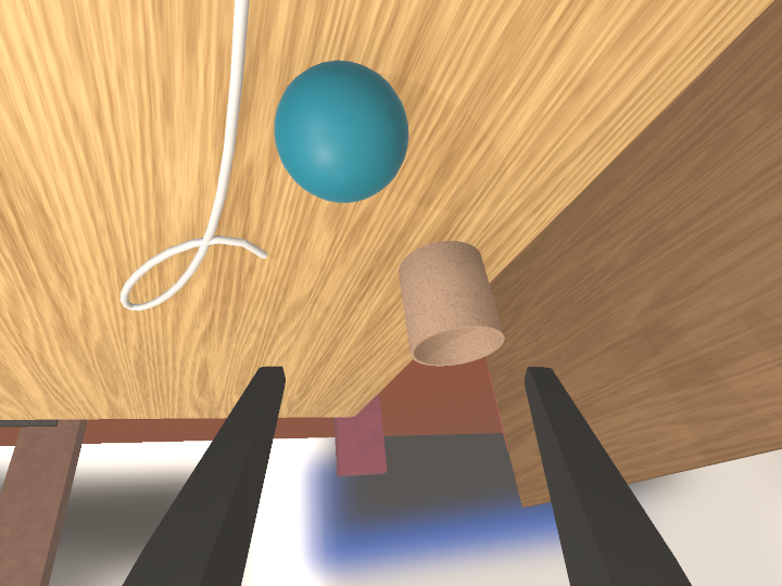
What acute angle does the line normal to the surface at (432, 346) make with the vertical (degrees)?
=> 90
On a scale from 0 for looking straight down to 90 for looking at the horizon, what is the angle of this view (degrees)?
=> 59
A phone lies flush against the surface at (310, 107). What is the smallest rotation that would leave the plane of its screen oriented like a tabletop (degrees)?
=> 64
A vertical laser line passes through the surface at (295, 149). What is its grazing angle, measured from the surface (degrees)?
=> 41
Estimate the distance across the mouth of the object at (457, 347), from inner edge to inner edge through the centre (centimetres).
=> 7.1
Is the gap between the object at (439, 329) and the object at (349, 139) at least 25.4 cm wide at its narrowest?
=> No
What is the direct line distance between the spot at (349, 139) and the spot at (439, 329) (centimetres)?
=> 17.2
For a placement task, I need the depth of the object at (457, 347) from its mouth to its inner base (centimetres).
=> 7.6
